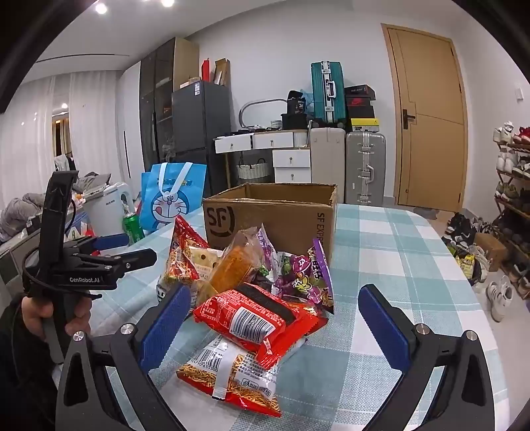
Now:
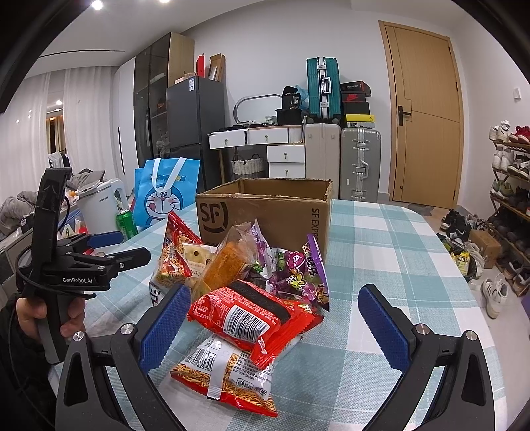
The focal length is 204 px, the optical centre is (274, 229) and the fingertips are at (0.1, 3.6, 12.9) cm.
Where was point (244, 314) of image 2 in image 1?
[250, 316]
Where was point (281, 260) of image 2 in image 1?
[286, 263]
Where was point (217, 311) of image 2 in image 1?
[224, 313]
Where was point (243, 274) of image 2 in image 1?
[250, 277]
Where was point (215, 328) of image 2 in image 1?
[221, 329]
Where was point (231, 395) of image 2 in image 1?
[236, 395]
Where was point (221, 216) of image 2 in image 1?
[228, 220]
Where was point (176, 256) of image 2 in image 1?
[183, 260]
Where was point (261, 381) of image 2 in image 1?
[266, 382]
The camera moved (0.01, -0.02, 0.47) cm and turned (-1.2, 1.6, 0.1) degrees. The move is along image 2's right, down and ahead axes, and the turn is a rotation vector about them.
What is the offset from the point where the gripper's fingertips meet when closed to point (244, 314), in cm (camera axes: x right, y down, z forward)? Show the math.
In image 1: (250, 316)
Lens distortion: small
Without the rotation = (250, 316) rotated by (1.2, -1.6, -0.1) degrees = (245, 311)
Disparity in y = 311 - 314 = -3 px, too small to triangulate
Estimated depth ≈ 12.7 cm
Right of the camera ≈ -2.0 cm
Down from the camera ≈ 5.7 cm
Offset = (right, down, depth) - fingertips = (-2.0, 5.7, 12.7) - (0.1, 3.6, 12.9) = (-2.1, 2.1, -0.2) cm
Between the fingers? no
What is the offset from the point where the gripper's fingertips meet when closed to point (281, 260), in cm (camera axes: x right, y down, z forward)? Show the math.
In image 1: (286, 263)
Lens distortion: small
Without the rotation = (286, 263) rotated by (1.2, -1.6, -0.1) degrees = (280, 259)
Disparity in x = 280 - 281 = -1 px, too small to triangulate
Estimated depth ≈ 27.1 cm
Right of the camera = (x - centre x) * depth / focal length = (281 - 274) * 27.1 / 204 = 0.9 cm
Down from the camera = (y - centre y) * depth / focal length = (260 - 229) * 27.1 / 204 = 4.1 cm
Offset = (right, down, depth) - fingertips = (0.9, 4.1, 27.1) - (0.1, 3.6, 12.9) = (0.8, 0.5, 14.2) cm
Between the fingers? no
